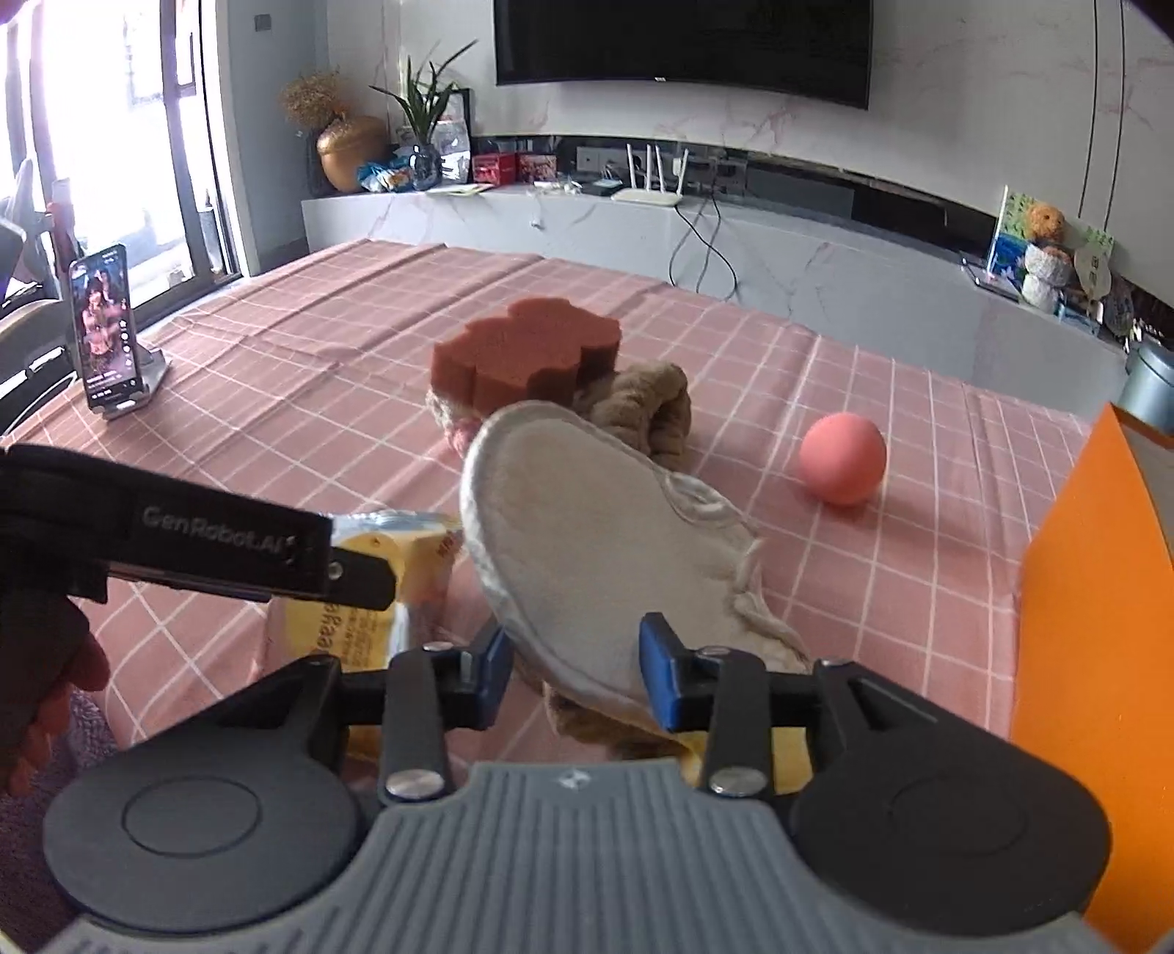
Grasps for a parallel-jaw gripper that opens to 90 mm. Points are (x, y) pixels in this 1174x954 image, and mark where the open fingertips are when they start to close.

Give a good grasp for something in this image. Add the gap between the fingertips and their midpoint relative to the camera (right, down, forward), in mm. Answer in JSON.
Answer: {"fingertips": [[775, 456], [903, 484]], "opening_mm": 79, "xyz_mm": [148, -14, 288]}

